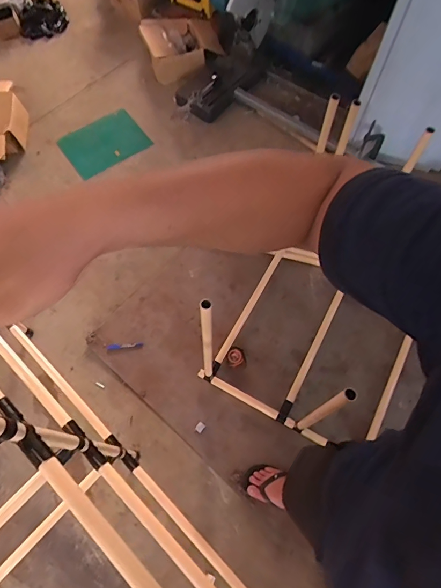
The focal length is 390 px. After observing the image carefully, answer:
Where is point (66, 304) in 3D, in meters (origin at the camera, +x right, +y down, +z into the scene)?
(-0.640, 0.043, 1.625)

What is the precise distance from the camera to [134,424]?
1417 millimetres

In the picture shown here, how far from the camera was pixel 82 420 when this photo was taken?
1250mm

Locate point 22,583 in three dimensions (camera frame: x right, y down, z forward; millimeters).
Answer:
(-618, 905, 1224)

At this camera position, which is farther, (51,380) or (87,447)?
(51,380)

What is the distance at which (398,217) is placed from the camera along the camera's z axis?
0.286 m

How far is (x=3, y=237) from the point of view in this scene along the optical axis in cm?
23.6

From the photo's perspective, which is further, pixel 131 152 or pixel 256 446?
pixel 131 152

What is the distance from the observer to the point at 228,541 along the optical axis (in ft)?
4.165

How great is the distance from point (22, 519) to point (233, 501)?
0.731 m

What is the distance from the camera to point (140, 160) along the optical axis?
6.847 feet

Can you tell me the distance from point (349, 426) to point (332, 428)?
7.2 cm

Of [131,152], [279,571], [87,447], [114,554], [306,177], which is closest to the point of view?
[306,177]

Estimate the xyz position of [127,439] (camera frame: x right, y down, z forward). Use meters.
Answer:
(-0.331, 0.518, 1.393)

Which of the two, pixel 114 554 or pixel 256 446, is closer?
pixel 114 554

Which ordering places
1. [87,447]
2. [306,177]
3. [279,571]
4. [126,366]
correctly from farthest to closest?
[126,366], [279,571], [87,447], [306,177]

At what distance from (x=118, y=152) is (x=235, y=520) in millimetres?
1773

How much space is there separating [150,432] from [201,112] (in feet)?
5.439

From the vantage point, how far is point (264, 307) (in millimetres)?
1603

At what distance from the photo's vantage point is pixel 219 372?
1.452 meters

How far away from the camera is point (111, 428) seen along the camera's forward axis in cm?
140.2

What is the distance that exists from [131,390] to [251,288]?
24.30 inches

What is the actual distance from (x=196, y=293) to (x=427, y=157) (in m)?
1.446
